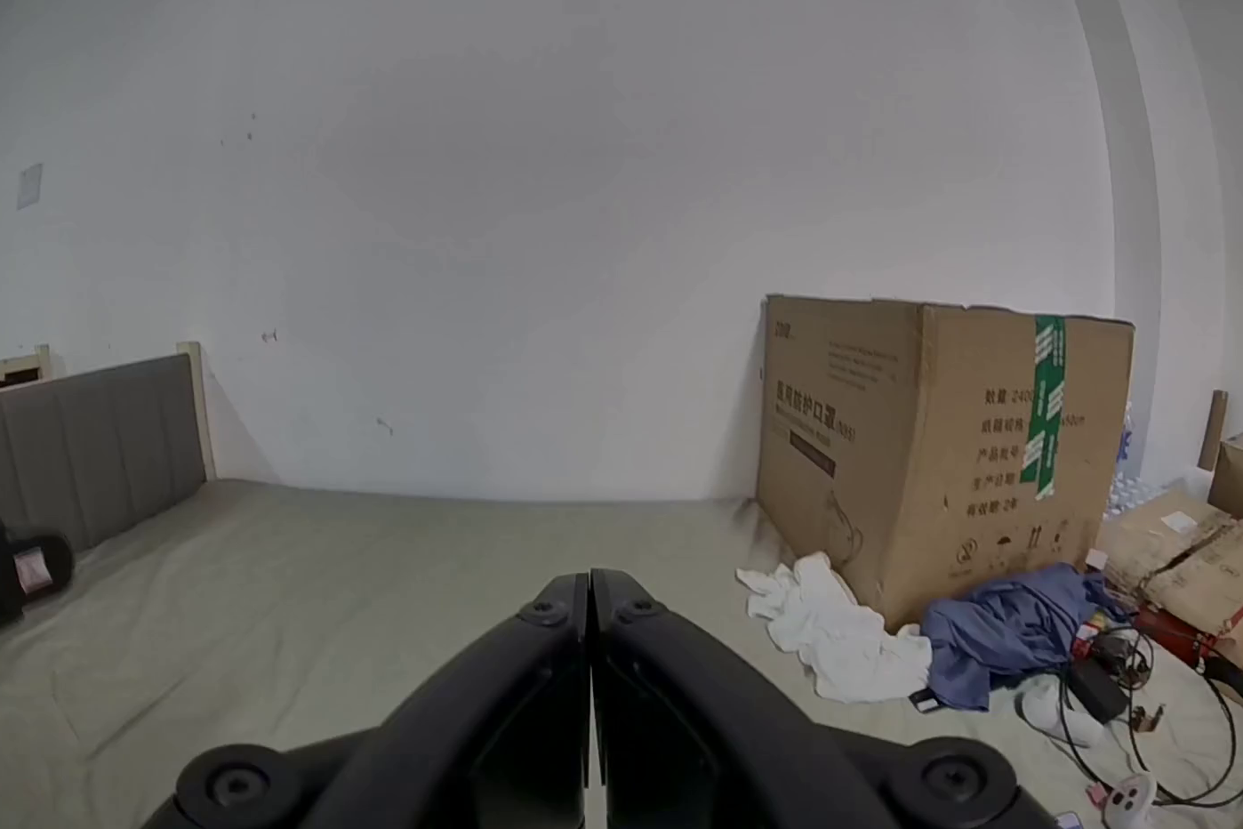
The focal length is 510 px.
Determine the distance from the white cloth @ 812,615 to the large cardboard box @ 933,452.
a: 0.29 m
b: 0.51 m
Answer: a
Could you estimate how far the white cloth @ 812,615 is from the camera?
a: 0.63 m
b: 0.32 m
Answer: a
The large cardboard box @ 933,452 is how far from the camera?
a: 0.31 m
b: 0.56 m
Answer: b
